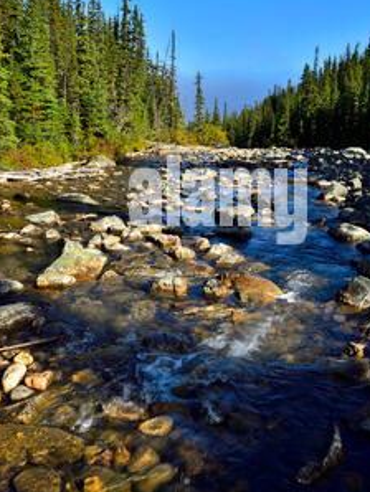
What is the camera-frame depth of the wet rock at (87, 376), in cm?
424.6
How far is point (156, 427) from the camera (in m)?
3.58
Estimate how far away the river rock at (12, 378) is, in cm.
400.0
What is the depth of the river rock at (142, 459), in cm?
318.2
